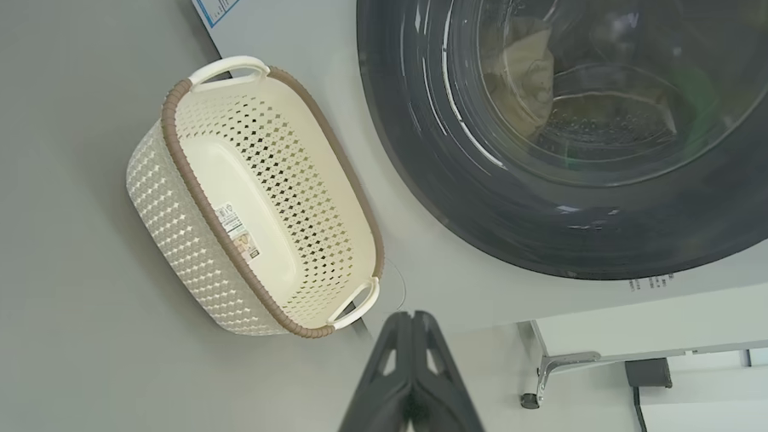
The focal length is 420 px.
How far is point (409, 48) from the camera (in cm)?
42.9
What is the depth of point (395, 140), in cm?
46.4
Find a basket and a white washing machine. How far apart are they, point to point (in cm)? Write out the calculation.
Basket: at (245, 191), depth ~ 56.5 cm
White washing machine: at (639, 134), depth ~ 41.5 cm
Gap in the image plane ~ 45.7 cm
Depth gap = 56.5 - 41.5 = 15.0 cm
Total distance = sqrt(gap in the image plane**2 + depth gap**2) = sqrt(45.7**2 + 15.0**2) = 48.1 cm
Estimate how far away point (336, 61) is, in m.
0.49
